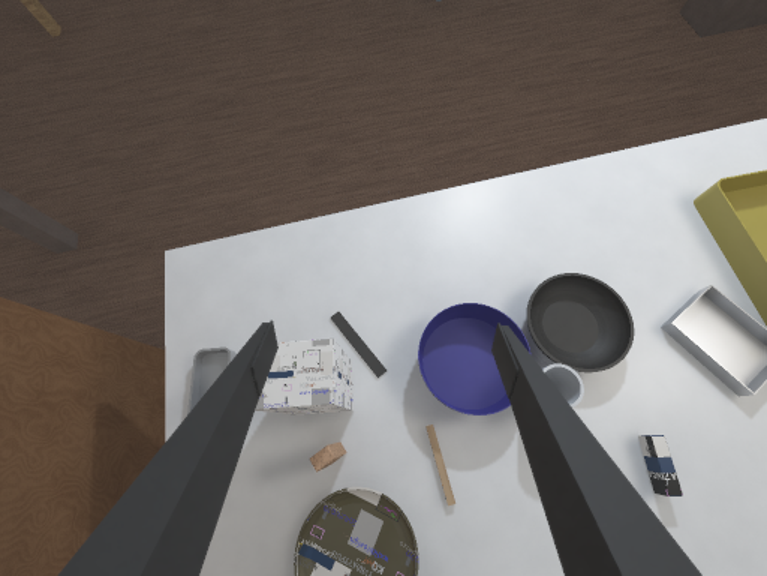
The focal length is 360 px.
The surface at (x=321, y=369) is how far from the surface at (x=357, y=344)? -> 14.9 centimeters
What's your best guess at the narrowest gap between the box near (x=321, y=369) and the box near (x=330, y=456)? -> 3.5 centimeters
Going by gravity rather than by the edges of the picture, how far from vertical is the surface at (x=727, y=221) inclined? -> 0 deg
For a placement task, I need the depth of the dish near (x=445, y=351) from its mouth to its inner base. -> 4.0 centimeters
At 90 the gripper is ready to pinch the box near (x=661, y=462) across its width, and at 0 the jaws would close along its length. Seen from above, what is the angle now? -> 86 deg
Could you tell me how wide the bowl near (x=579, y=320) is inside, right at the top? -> 12.2 centimeters
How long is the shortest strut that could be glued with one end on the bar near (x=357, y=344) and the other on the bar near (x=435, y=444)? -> 8.3 centimeters
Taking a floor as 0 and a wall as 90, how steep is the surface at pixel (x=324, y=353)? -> 0 deg
